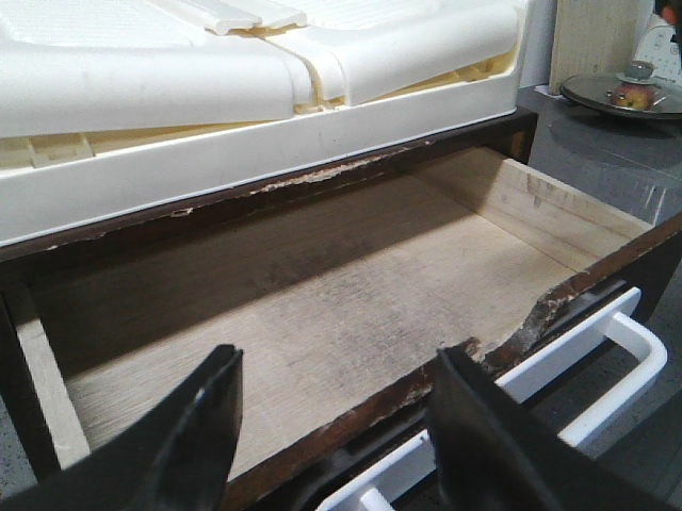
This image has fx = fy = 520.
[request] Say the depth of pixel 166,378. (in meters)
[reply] 0.270 m
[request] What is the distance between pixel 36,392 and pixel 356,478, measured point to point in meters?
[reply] 0.118 m
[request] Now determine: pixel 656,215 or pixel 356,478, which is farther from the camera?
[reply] Pixel 656,215
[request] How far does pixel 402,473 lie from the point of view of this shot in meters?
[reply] 0.188 m
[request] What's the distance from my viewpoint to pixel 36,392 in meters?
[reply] 0.190 m
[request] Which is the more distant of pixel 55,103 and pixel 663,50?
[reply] Pixel 663,50
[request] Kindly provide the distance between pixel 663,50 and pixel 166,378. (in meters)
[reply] 1.095 m
